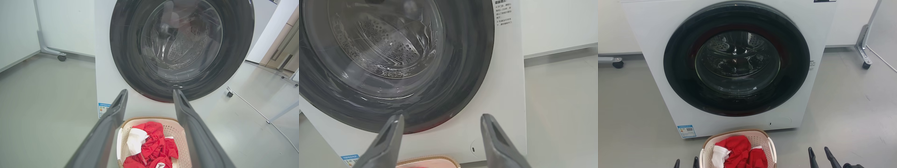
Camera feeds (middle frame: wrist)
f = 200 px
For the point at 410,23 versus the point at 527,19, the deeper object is the point at 527,19.
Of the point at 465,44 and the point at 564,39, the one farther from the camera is the point at 564,39.
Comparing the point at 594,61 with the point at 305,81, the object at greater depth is the point at 594,61.
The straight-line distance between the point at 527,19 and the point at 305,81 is 1.00 meters.
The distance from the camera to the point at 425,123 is 0.50 meters.
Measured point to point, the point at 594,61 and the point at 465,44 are 1.00 meters apart.
